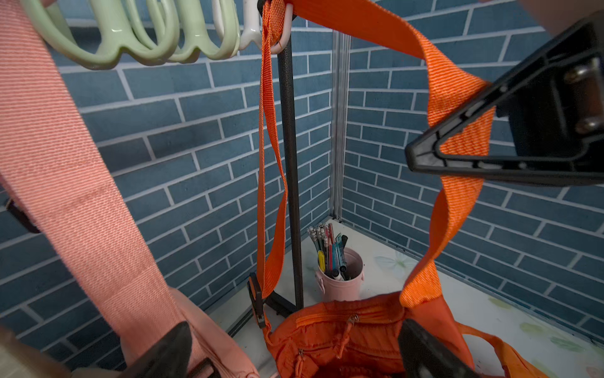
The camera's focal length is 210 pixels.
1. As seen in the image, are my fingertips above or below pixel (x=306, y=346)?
The fingertips appear above pixel (x=306, y=346) in the image.
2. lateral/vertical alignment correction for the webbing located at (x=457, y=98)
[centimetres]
Go 8.4cm right and 8.4cm up.
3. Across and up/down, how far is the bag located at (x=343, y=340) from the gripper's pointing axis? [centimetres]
Go 5.7cm right and 16.1cm down.
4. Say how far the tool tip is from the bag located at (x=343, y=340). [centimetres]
19.4cm from the fingertips.
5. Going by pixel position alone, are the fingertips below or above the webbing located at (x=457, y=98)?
In the 2D image, the fingertips are below the webbing located at (x=457, y=98).
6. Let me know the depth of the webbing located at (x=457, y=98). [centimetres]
Its depth is about 11.0cm.
